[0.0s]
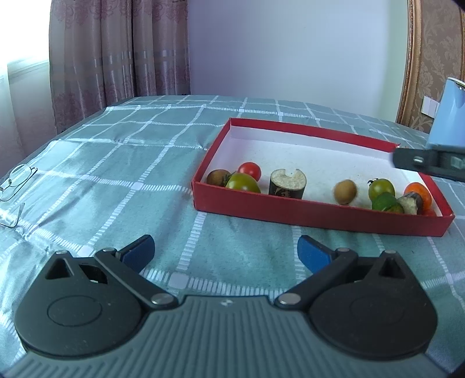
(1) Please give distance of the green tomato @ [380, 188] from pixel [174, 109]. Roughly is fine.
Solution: Between the green tomato @ [380, 188] and pixel [174, 109], the distance is 462 mm.
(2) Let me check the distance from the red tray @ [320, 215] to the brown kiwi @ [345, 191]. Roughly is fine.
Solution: From the red tray @ [320, 215] to the brown kiwi @ [345, 191] it is 59 mm.
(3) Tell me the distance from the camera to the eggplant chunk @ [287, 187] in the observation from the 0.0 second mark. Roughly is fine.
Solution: The camera is separated from the eggplant chunk @ [287, 187] in the observation from the 0.0 second mark by 185 mm.
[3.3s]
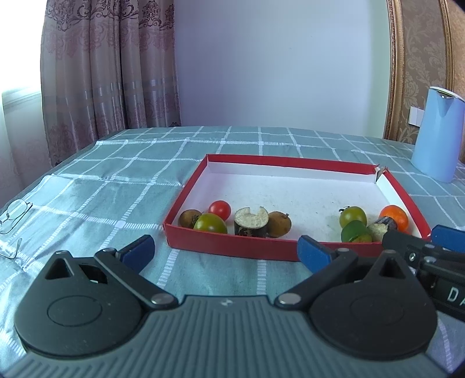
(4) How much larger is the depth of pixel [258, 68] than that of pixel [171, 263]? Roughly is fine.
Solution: The difference in camera distance, pixel [258, 68] minus pixel [171, 263], is 835 mm.
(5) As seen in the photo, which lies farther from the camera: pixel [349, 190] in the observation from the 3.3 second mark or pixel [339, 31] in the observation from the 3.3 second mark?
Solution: Given pixel [349, 190] in the observation from the 3.3 second mark and pixel [339, 31] in the observation from the 3.3 second mark, the farther one from the lens is pixel [339, 31] in the observation from the 3.3 second mark.
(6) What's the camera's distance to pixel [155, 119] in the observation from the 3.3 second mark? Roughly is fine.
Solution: The range from the camera to pixel [155, 119] in the observation from the 3.3 second mark is 1205 mm.
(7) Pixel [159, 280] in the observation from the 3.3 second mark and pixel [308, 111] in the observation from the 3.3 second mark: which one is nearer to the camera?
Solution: In the depth comparison of pixel [159, 280] in the observation from the 3.3 second mark and pixel [308, 111] in the observation from the 3.3 second mark, the closer one is pixel [159, 280] in the observation from the 3.3 second mark.
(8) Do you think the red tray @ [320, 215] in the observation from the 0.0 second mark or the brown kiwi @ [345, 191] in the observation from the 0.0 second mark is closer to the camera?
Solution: Looking at the red tray @ [320, 215] in the observation from the 0.0 second mark and the brown kiwi @ [345, 191] in the observation from the 0.0 second mark, what sits nearer the lens is the red tray.
